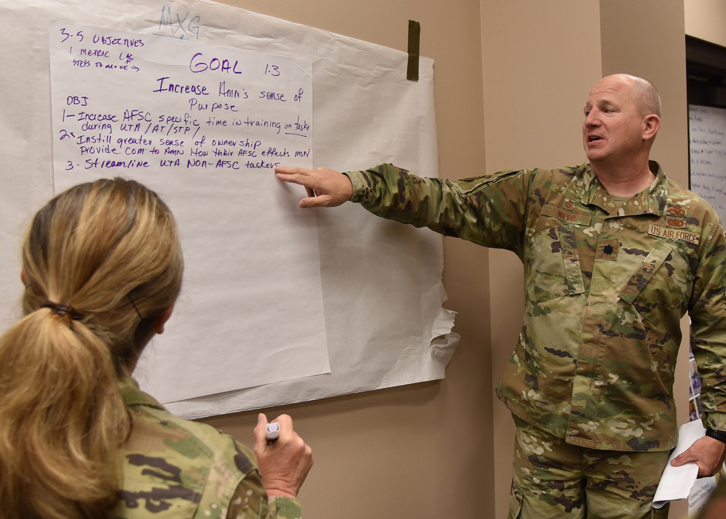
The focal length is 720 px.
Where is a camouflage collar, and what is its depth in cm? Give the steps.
Location: (606, 202)
Endpoints: (567, 187), (666, 198)
Span in pixels = sqrt((666 - 567)^2 + (198 - 187)^2) = 100 px
Actual span: about 23.0 cm
Distance = focal length * actual span / span in pixels = 720 * 23.0 / 100 = 165.6 cm
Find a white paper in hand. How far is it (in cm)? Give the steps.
Location: (682, 473)
Endpoints: (660, 507), (697, 420)
Span in pixels = sqrt((697 - 660)^2 + (507 - 420)^2) = 95 px
Actual span: about 20.4 cm
Distance = focal length * actual span / span in pixels = 720 * 20.4 / 95 = 154.6 cm
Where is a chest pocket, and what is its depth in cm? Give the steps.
Location: (659, 283)
Endpoints: (641, 315), (676, 251)
Span in pixels = sqrt((676 - 641)^2 + (315 - 251)^2) = 73 px
Actual span: about 15.8 cm
Distance = focal length * actual span / span in pixels = 720 * 15.8 / 73 = 155.8 cm
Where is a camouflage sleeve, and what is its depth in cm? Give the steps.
Location: (449, 203)
Endpoints: (353, 187), (523, 215)
Span in pixels = sqrt((523 - 353)^2 + (215 - 187)^2) = 172 px
Actual span: about 41.1 cm
Distance = focal length * actual span / span in pixels = 720 * 41.1 / 172 = 172.0 cm
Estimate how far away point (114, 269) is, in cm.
100.8
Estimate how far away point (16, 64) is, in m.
1.324
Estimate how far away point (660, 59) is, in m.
2.075
